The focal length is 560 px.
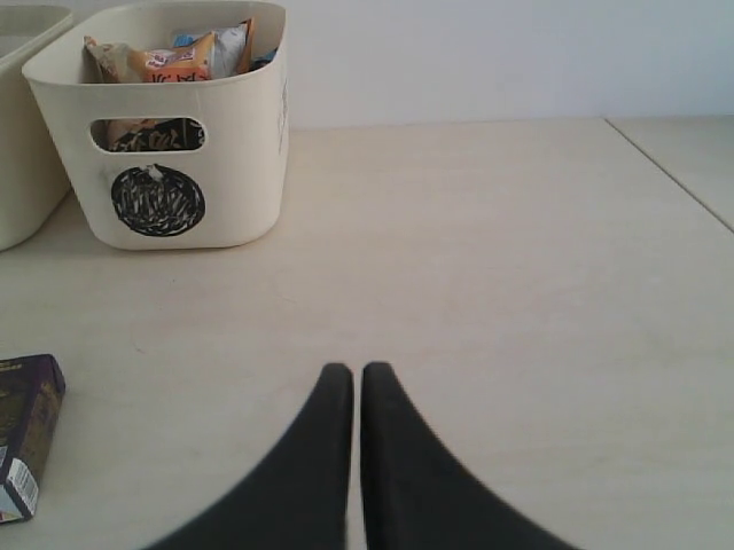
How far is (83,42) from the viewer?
490 millimetres

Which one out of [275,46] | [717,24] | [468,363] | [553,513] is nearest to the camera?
[553,513]

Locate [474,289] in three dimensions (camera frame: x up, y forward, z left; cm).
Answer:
(-2.8, 42.0, -8.1)

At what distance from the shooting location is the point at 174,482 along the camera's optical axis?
0.960ft

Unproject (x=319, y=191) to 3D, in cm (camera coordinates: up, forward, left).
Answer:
(5.7, 54.2, 4.4)

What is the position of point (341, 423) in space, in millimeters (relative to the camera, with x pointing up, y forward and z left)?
(-27, 90, 4)

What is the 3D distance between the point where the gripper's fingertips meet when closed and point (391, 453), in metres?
0.04

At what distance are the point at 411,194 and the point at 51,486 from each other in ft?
1.20

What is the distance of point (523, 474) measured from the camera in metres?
0.29

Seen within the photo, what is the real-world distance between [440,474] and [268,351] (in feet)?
0.99

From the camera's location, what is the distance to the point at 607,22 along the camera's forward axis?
0.62 meters

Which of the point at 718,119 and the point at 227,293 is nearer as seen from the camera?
the point at 227,293

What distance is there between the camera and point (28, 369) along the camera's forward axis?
1.036 feet

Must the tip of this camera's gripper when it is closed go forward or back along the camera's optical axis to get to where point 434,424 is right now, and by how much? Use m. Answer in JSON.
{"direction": "forward", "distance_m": 0.201}

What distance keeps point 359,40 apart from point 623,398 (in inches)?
17.46

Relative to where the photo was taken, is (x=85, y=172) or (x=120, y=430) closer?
(x=120, y=430)

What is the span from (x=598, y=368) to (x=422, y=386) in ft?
0.37

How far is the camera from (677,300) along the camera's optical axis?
1.343ft

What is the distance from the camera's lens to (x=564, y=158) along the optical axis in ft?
1.96

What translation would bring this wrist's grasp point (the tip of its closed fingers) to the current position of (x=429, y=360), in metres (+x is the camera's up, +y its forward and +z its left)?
(-0.038, 0.241, -0.042)

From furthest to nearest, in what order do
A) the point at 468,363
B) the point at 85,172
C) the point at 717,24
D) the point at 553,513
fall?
the point at 717,24
the point at 85,172
the point at 468,363
the point at 553,513

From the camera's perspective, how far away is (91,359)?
0.36 meters

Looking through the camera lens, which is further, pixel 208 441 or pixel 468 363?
pixel 468 363

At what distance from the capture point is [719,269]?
43.8cm

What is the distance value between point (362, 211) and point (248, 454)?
0.26 metres

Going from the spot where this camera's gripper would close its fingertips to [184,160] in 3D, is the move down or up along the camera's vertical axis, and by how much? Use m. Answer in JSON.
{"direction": "up", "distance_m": 0.096}

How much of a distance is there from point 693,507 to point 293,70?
1.738 ft
